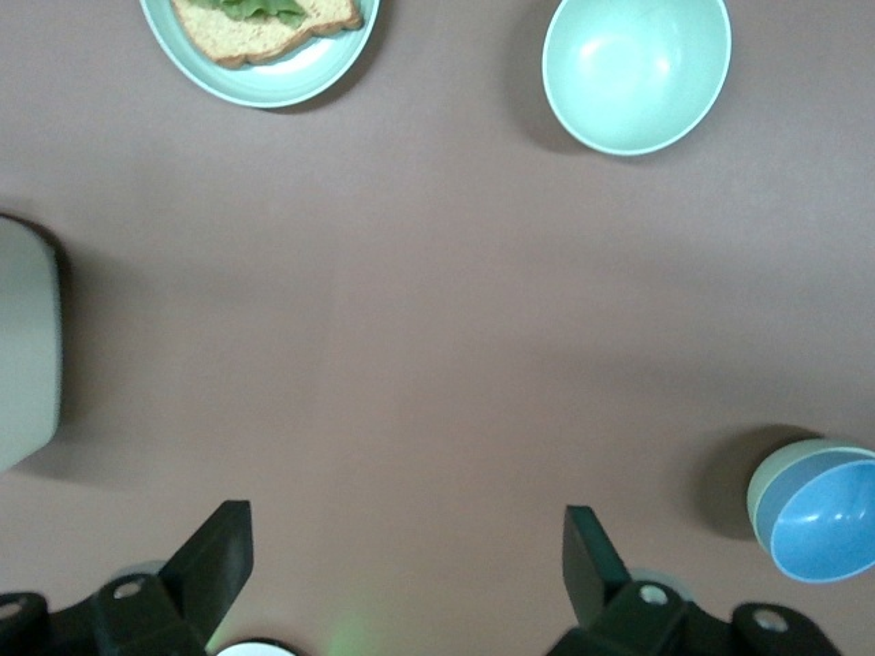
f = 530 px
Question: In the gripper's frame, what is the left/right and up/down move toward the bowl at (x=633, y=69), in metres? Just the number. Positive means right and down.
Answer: (+0.165, -0.253)

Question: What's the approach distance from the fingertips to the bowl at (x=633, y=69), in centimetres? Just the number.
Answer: 28.6

